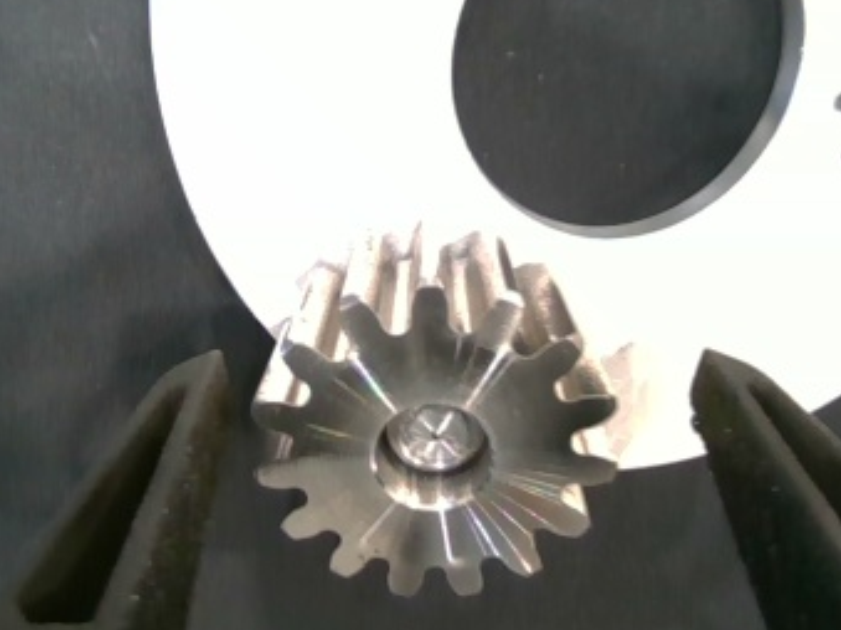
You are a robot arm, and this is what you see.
As far as I can tell, the silvery metal toothed gear at (432, 403) is 11 centimetres from the camera.
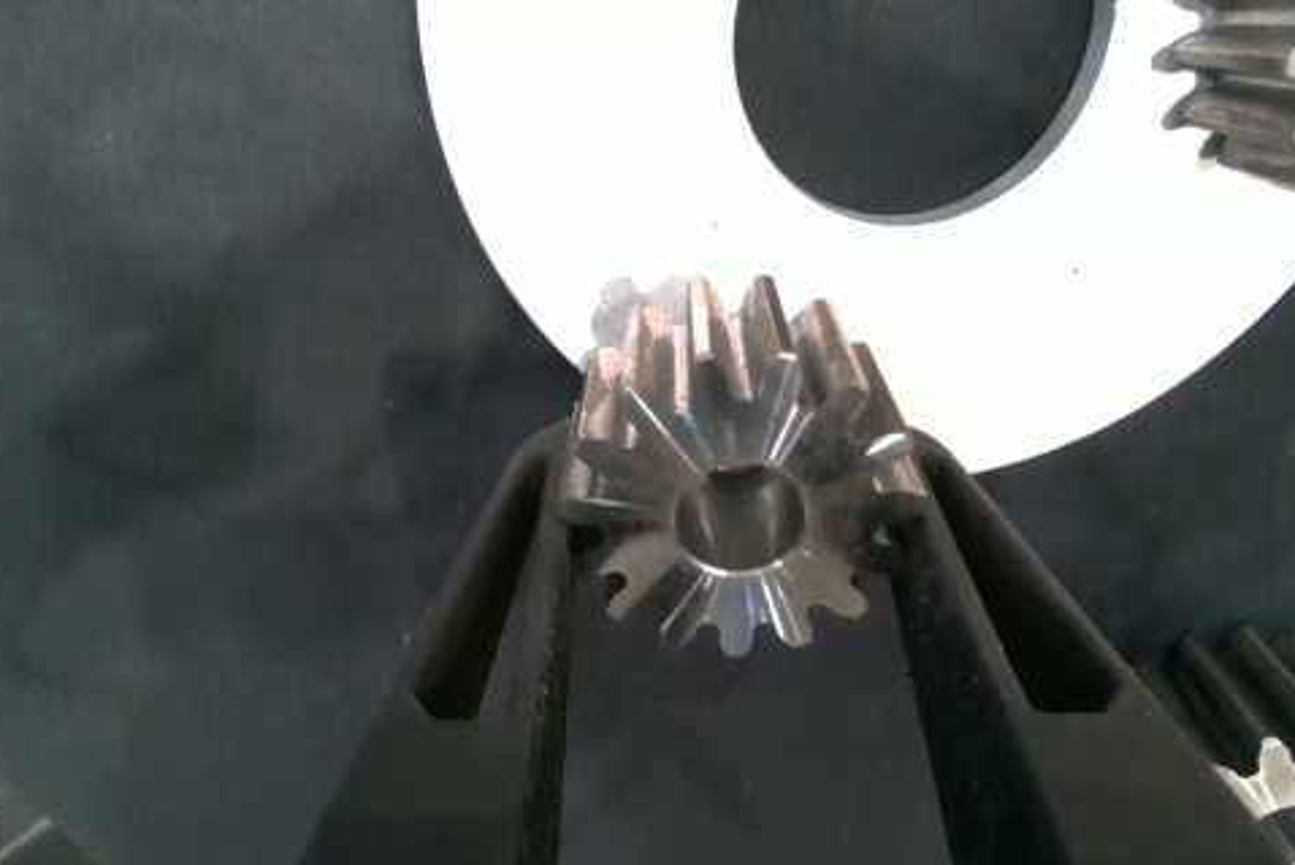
As far as I can tell, the silvery metal toothed gear at (743, 475) is 10 centimetres from the camera.
